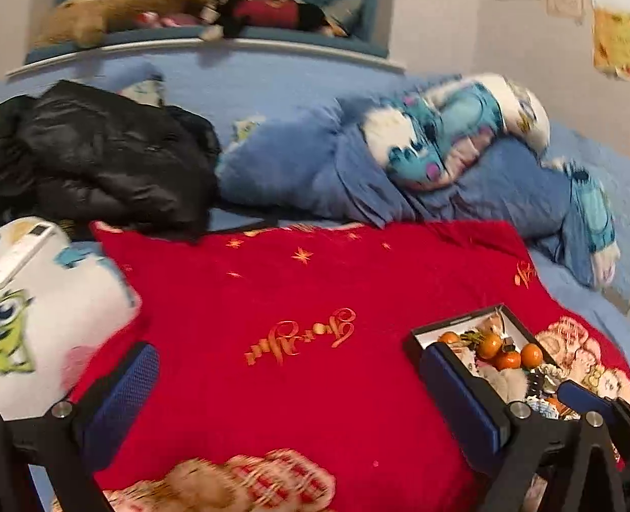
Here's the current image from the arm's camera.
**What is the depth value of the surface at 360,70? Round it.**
around 107 cm

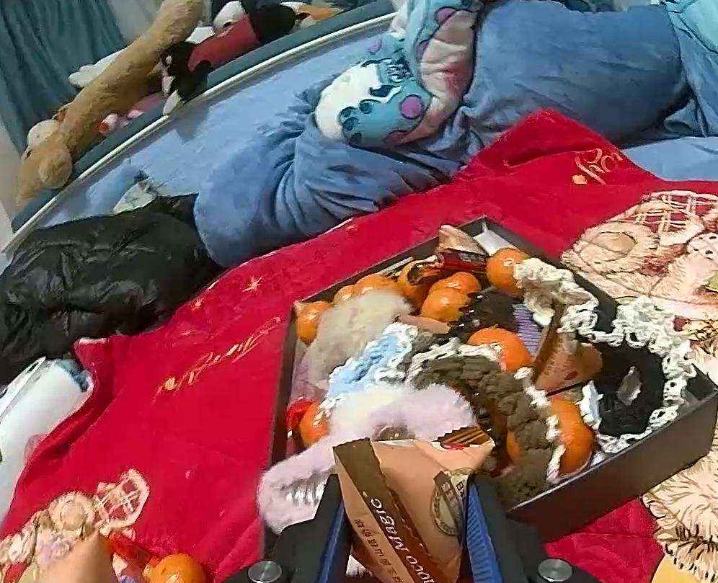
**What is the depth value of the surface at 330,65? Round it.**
around 120 cm

